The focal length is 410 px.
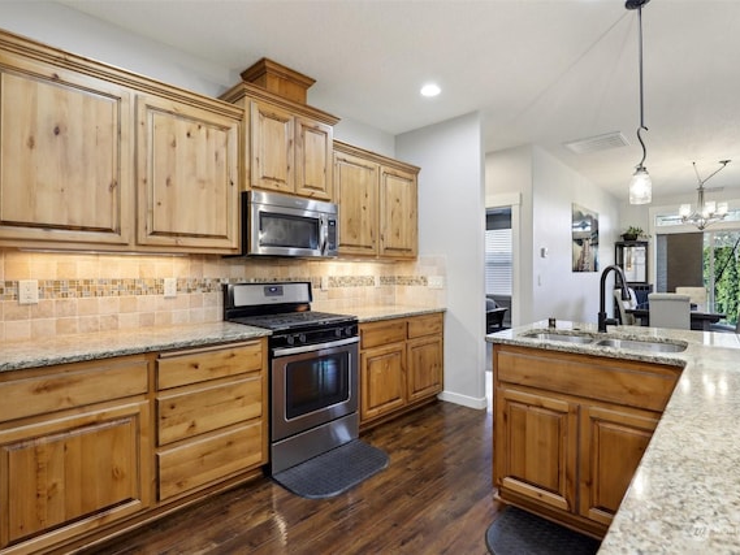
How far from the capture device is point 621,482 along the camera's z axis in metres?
1.73

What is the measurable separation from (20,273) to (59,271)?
16 centimetres

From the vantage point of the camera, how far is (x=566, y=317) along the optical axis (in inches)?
223

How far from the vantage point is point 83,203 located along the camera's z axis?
2.02 meters

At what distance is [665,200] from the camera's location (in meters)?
7.67

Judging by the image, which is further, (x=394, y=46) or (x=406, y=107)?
(x=406, y=107)

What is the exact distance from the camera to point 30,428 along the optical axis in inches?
64.3

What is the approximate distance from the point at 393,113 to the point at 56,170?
2.60 m

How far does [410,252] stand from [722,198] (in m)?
6.62

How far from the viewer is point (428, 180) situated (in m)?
3.97

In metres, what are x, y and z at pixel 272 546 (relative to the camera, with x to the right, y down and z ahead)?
(-0.44, 1.22, 1.85)

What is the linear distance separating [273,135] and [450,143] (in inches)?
70.1

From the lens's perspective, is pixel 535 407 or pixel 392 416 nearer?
pixel 535 407

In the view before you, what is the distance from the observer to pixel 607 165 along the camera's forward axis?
18.3 feet

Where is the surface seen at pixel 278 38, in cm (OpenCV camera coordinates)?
(-56, -147, 250)

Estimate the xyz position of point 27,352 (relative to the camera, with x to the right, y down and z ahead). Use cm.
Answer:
(-146, 32, 174)

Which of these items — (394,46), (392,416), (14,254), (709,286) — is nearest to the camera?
(14,254)

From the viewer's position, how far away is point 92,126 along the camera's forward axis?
2.04 meters

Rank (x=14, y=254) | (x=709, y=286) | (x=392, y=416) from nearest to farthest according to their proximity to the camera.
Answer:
(x=14, y=254)
(x=392, y=416)
(x=709, y=286)

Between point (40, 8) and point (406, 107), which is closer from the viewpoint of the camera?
point (40, 8)

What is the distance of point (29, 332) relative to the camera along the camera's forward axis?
2.08m

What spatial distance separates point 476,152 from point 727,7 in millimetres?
1756

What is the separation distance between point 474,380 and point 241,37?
3.16 m
